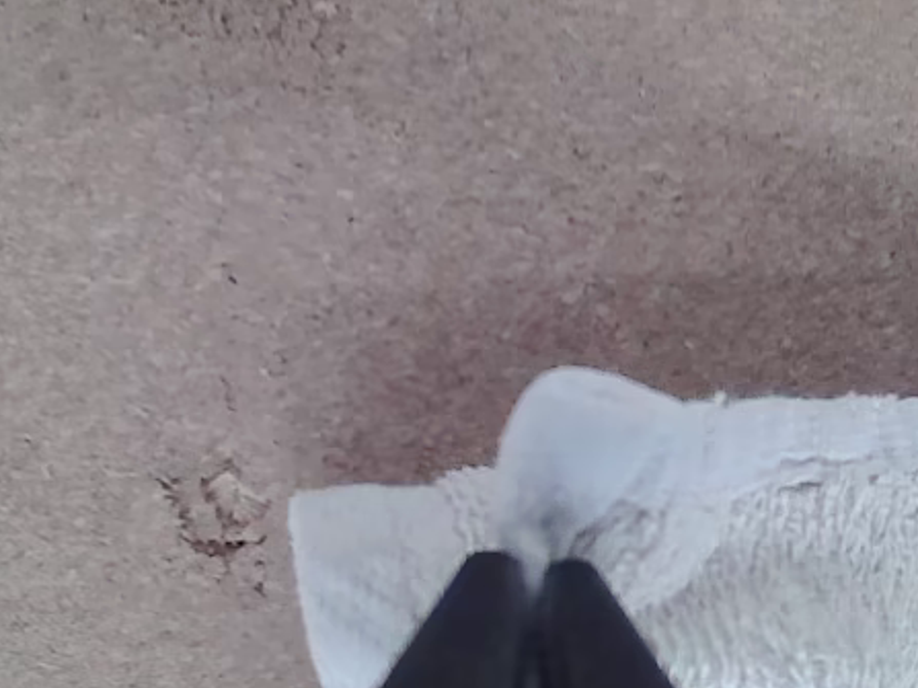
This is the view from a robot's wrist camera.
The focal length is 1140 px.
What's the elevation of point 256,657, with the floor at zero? It's 0.000 meters up.
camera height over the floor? It's 0.149 meters up.
